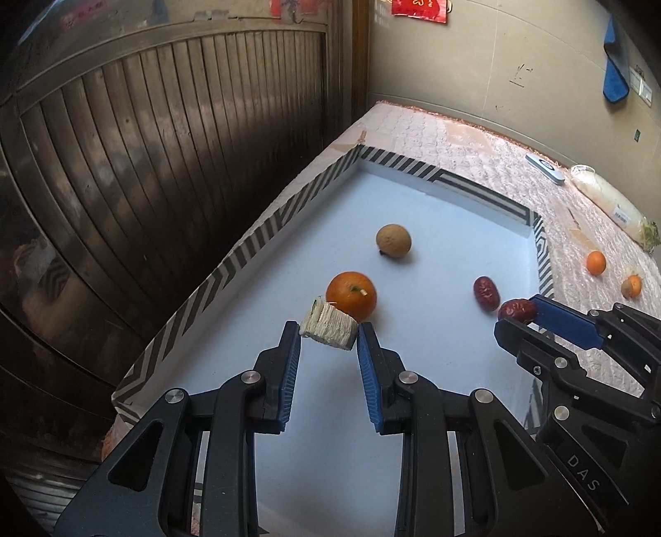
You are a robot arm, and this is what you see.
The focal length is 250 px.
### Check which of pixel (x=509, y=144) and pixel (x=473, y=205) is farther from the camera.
Pixel (x=509, y=144).

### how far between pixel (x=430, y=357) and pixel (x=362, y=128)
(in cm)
~39 cm.

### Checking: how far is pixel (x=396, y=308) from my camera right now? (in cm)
~18 cm.

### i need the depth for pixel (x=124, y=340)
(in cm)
~21 cm.

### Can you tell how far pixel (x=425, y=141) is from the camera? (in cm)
~38 cm.

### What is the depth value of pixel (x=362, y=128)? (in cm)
~40 cm.

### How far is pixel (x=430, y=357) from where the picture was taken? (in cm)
~15 cm.

